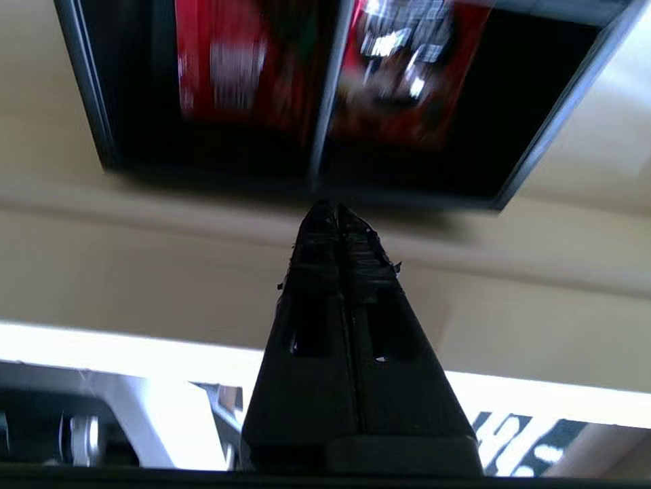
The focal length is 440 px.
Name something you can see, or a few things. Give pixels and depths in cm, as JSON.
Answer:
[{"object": "organizer box", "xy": [237, 75], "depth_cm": 19.3}]

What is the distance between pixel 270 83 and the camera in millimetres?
196

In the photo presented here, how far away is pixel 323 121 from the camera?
0.165 m

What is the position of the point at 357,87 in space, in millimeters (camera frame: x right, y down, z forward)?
(14, -72, 202)

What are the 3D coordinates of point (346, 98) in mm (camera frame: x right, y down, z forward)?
(9, -68, 205)

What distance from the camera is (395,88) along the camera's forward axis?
204 millimetres

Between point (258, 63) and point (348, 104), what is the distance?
0.046 meters

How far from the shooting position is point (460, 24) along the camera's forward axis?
0.190 m

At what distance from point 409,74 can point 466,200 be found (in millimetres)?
63

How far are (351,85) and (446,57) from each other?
0.043m

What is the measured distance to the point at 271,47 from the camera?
187 millimetres

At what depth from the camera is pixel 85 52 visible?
0.136 m

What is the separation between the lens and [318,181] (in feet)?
0.608

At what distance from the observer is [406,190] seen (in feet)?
0.629
